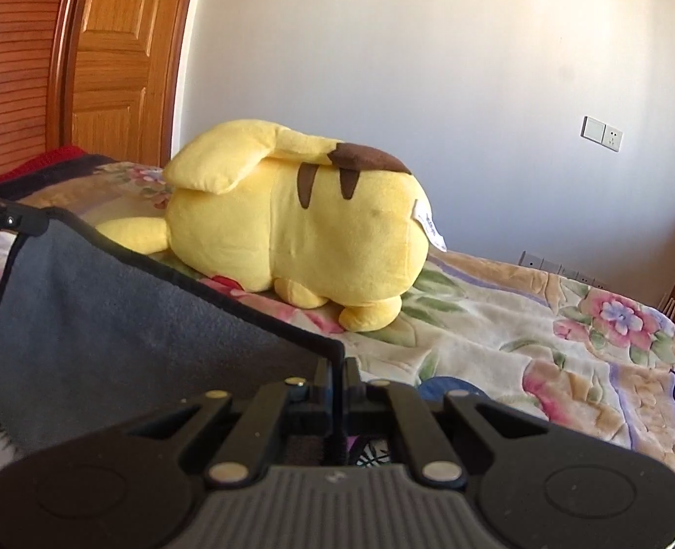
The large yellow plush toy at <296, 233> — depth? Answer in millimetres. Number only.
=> 438
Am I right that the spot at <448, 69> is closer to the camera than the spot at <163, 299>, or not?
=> no
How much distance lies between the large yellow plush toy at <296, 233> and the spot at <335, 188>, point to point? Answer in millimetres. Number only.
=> 71
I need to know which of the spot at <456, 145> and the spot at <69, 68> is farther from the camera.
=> spot at <456, 145>
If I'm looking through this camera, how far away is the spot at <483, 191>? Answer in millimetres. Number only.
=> 1259
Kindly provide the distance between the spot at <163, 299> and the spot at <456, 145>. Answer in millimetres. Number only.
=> 1286
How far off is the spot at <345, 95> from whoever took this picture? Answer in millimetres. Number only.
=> 1309
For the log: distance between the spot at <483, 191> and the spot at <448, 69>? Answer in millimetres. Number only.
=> 474
